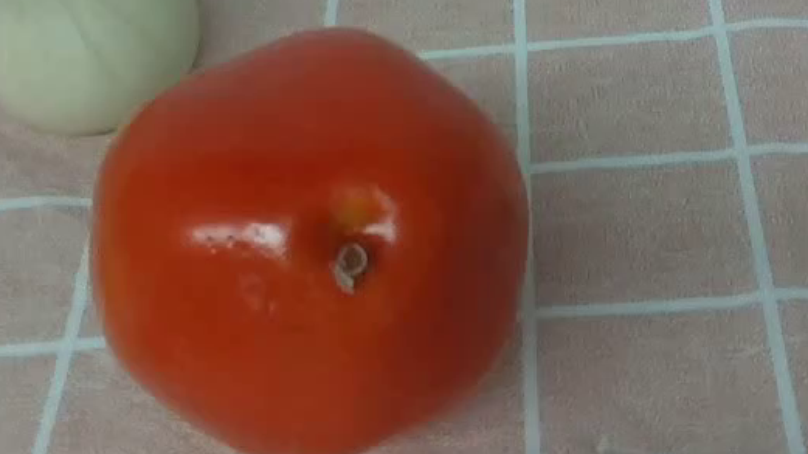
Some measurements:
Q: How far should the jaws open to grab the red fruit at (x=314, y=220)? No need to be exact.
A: roughly 0.08 meters
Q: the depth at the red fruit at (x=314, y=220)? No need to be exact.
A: roughly 0.23 meters
